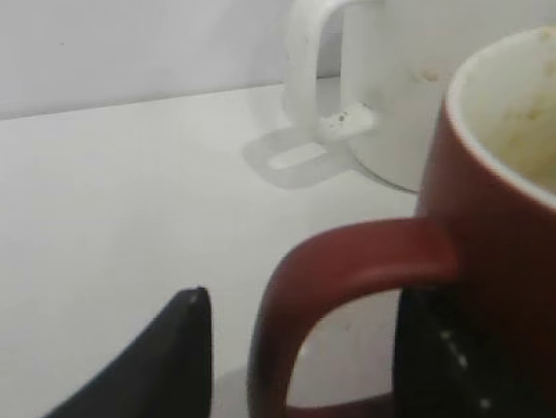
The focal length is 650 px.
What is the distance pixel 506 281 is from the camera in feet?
0.30

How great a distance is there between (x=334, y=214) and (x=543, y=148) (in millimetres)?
94

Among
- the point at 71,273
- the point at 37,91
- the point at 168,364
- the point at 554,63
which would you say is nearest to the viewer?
the point at 168,364

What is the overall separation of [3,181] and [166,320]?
17.3 centimetres

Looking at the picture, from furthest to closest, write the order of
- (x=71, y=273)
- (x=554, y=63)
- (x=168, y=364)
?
1. (x=71, y=273)
2. (x=554, y=63)
3. (x=168, y=364)

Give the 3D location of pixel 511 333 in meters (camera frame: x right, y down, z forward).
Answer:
(0.033, 0.018, 0.095)

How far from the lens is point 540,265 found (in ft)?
0.28

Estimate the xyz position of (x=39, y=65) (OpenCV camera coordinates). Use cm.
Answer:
(-10.4, -6.3, 28.5)

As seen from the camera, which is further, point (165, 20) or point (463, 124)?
point (165, 20)

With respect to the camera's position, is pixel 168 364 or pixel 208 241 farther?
pixel 208 241

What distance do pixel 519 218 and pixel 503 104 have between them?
0.154 ft

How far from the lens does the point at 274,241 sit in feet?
0.69

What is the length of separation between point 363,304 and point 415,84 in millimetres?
72

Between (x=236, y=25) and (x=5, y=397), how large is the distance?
0.18m

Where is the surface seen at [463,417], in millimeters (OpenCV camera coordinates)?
(22, 25, 80)

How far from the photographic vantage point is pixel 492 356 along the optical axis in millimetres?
94

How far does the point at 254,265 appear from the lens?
20.3 cm

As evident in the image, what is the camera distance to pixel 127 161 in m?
0.26

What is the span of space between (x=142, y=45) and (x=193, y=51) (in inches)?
0.88

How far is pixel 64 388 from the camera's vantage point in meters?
0.17

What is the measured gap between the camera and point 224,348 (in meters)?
0.18

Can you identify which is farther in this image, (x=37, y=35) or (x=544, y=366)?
(x=37, y=35)

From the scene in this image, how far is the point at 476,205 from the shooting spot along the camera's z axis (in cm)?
9.5
